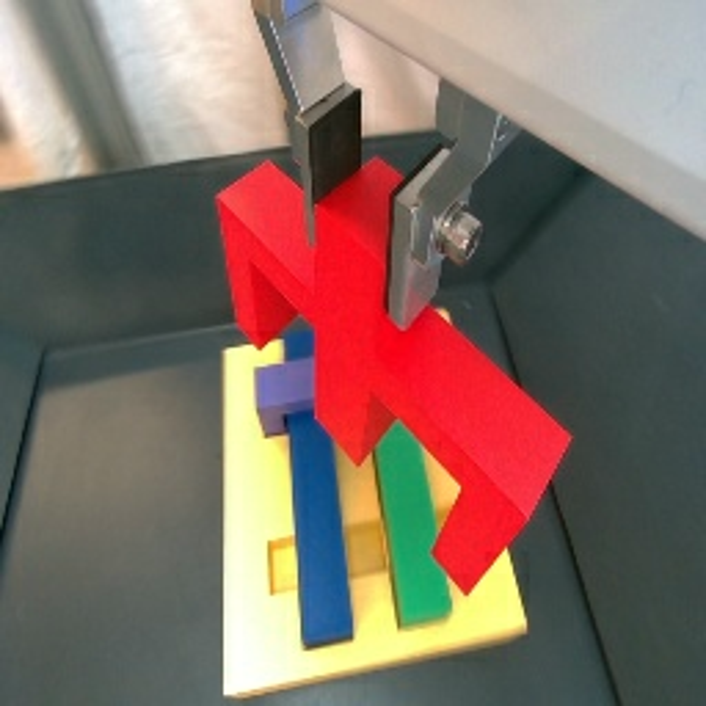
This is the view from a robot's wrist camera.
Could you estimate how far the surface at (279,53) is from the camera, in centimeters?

11.5cm

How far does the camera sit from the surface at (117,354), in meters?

0.495m

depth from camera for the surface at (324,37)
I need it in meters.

0.123m

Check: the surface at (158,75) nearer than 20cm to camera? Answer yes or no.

no

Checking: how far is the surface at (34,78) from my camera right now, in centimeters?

41.0cm

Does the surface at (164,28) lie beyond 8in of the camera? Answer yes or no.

yes

